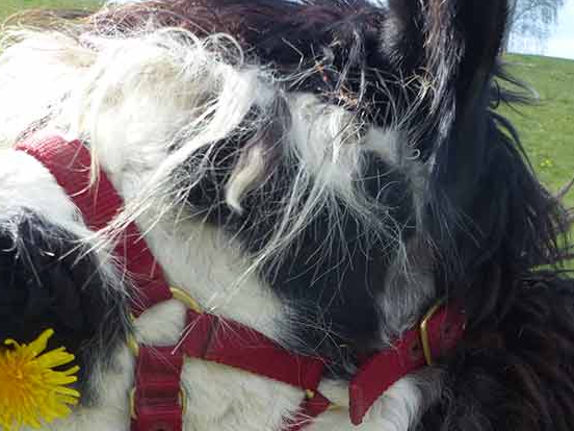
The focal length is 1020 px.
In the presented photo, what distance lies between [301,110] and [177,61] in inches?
8.1

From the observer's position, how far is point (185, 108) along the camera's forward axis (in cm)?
156

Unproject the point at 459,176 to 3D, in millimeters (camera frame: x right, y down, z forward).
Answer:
(263, -59, 1561)

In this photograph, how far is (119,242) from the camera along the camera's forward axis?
147 centimetres

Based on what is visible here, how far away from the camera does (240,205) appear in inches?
58.5

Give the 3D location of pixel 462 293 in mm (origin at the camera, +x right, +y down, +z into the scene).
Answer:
(281, 124, 1626)

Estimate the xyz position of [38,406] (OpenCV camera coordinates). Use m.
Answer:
(-0.33, 0.25, 1.35)

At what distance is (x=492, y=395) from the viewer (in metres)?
1.62

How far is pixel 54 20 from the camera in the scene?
76.5 inches

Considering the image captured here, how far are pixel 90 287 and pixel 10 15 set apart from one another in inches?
33.2

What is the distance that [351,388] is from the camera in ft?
5.11

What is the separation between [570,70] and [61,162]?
1265 inches

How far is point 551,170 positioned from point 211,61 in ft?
47.1

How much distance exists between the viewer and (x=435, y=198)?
1.55 meters

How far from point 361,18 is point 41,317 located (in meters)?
0.70

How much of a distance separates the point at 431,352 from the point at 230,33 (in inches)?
23.7

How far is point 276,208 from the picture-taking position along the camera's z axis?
150cm

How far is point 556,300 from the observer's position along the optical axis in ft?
5.60
